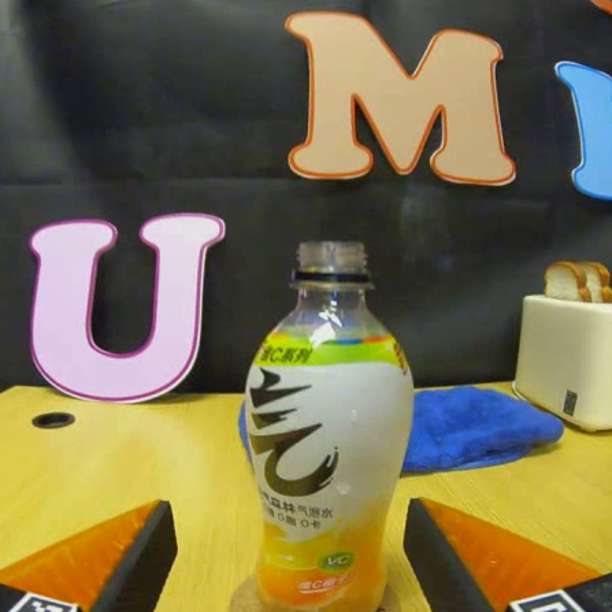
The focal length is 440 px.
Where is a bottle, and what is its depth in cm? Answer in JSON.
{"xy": [330, 381], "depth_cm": 12.1}
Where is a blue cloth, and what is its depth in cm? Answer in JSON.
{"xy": [483, 429], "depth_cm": 36.1}
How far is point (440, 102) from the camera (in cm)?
54.9
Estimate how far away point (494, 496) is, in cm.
28.6
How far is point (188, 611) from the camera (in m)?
0.18
